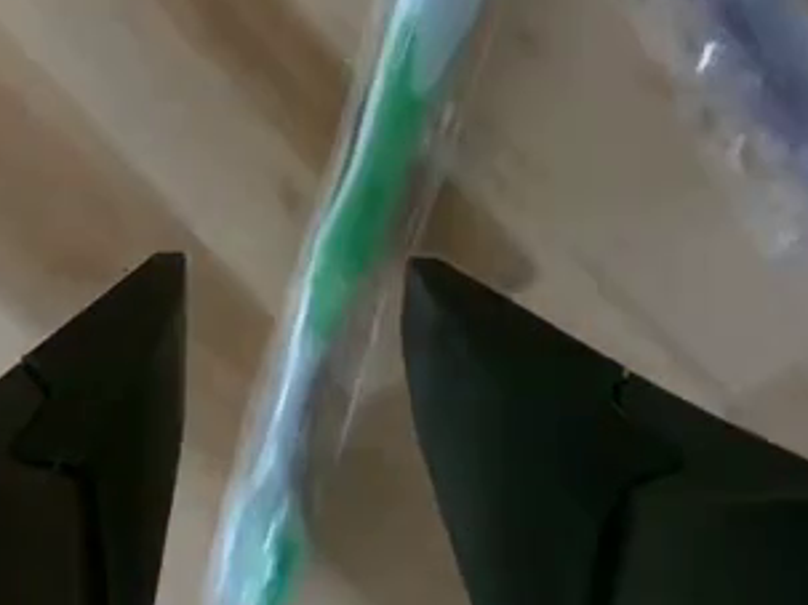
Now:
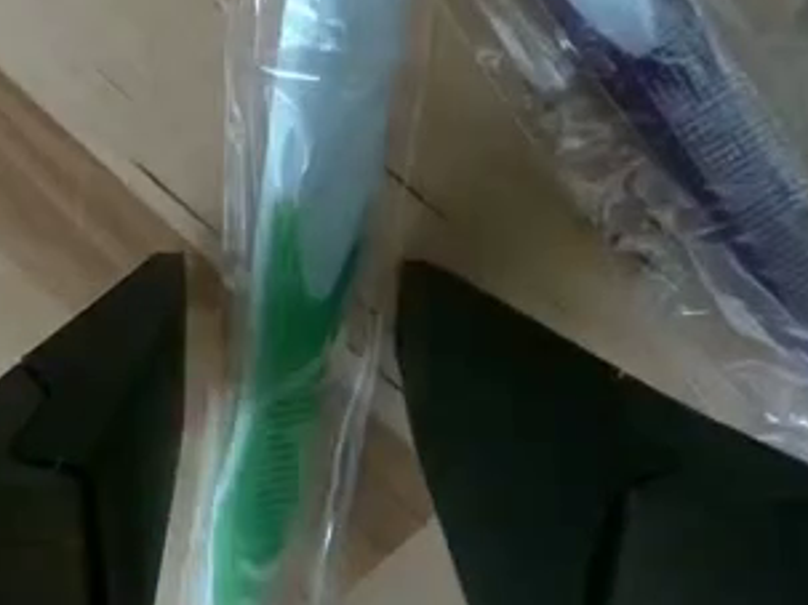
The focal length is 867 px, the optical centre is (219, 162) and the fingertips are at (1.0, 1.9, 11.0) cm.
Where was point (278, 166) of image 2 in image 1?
out of view
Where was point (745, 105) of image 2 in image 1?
out of view
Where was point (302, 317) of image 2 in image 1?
[406, 107]
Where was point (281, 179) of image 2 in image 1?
[407, 8]
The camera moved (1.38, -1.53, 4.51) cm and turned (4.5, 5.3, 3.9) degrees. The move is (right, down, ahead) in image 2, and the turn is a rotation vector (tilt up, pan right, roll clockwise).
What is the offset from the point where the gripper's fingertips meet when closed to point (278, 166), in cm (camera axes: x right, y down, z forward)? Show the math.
Match in image 1: out of view, so can't triangulate
Depth by eye ≈ 9.9 cm
Right of the camera = (x − centre x) × depth ÷ focal length = (278 − 219) × 9.9 ÷ 867 = 0.7 cm
Down from the camera = (y − centre y) × depth ÷ focal length = (166 − 162) × 9.9 ÷ 867 = 0.0 cm
Offset = (right, down, depth) − fingertips = (0.7, 0.0, 9.9) − (1.0, 1.9, 11.0) = (-0.3, -1.9, -1.1) cm
Between the fingers? no
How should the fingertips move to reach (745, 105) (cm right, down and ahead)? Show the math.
Match in image 1: out of view, so can't triangulate
Depth by eye ≈ 9.6 cm
Right of the camera = (x − centre x) × depth ÷ focal length = (745 − 219) × 9.6 ÷ 867 = 5.8 cm
Down from the camera = (y − centre y) × depth ÷ focal length = (105 − 162) × 9.6 ÷ 867 = -0.6 cm
Offset = (right, down, depth) − fingertips = (5.8, -0.6, 9.6) − (1.0, 1.9, 11.0) = (4.8, -2.5, -1.4) cm
Between the fingers? no
